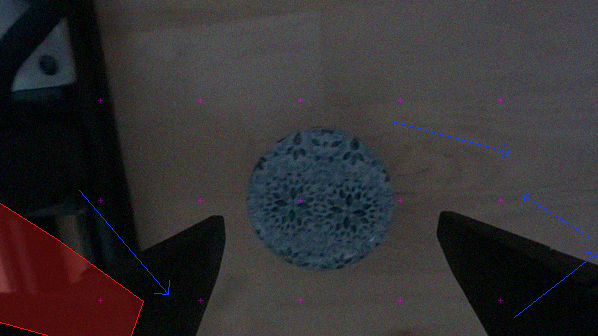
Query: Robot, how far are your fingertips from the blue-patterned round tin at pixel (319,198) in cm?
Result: 2.0
